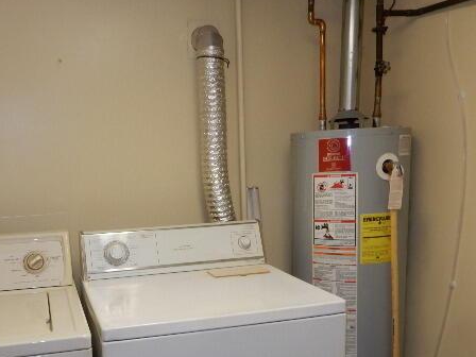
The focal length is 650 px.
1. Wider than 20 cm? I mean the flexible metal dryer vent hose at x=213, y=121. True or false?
false
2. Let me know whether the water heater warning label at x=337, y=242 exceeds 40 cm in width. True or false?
false
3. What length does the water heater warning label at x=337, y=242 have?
Around 69 cm long.
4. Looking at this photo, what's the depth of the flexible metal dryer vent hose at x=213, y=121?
About 255 cm from the camera.
